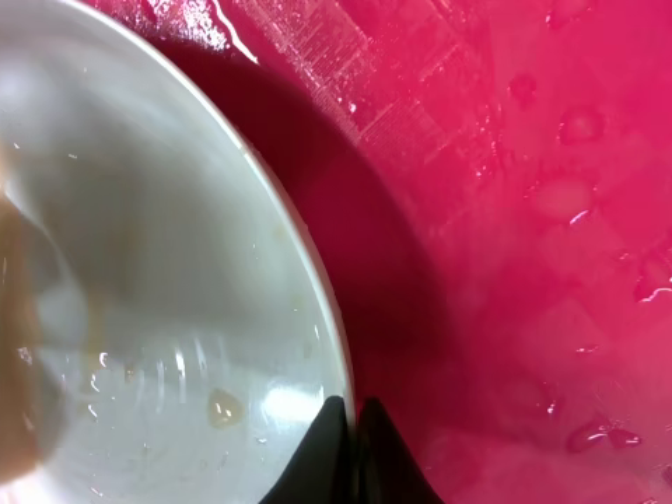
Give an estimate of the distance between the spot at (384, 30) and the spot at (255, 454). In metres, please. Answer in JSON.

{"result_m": 0.10}

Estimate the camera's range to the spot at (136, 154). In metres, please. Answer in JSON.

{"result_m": 0.11}

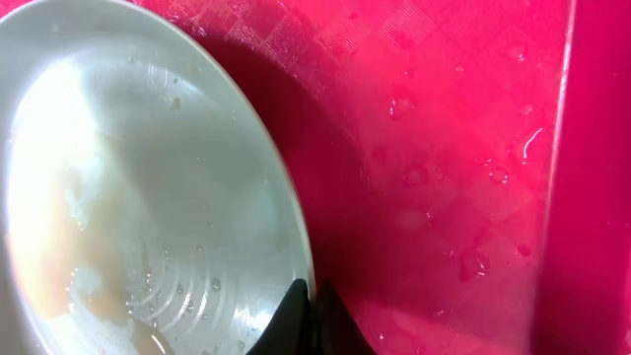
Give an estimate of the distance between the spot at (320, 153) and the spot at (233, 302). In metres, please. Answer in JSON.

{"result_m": 0.06}

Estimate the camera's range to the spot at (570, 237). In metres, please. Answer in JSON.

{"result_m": 0.08}

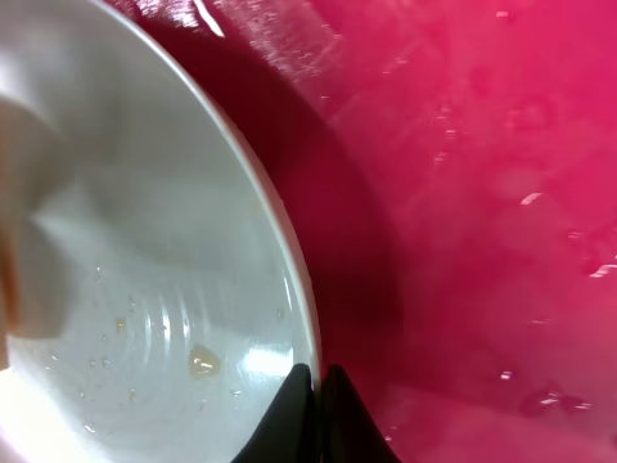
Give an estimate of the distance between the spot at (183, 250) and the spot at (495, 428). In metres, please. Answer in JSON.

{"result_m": 0.09}

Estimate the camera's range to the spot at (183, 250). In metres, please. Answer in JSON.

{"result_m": 0.11}

